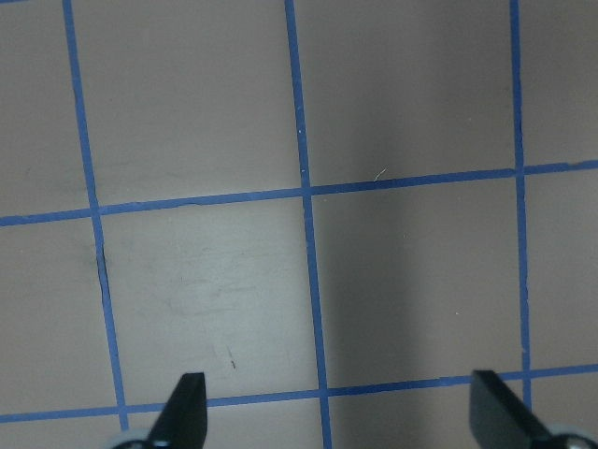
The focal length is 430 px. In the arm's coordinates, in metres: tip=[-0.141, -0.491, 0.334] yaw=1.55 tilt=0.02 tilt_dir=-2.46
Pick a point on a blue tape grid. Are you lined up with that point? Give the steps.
Blue tape grid: at (304, 187)
Spot straight below the gripper: (316, 249)
Error right in the picture ≈ -0.013 m
Error up in the picture ≈ 0.071 m
Picture right, in the arm's axes = (cos(yaw), sin(yaw)) = (cos(1.55), sin(1.55)) = (0.021, 1.000)
Picture up, in the arm's axes = (-sin(yaw), cos(yaw)) = (-1.000, 0.021)
Move = error right * picture right + error up * picture up = -0.013 * (0.021, 1.000) + 0.071 * (-1.000, 0.021) = (-0.071, -0.012) m
Target = tip + move = (-0.141, -0.491) + (-0.071, -0.012) = (-0.212, -0.503) m
Length of the move = sqrt((-0.071)^2 + (-0.012)^2) = 0.072 m
Lined up (within 0.02 m)? 0.072 >= 0.02, so no
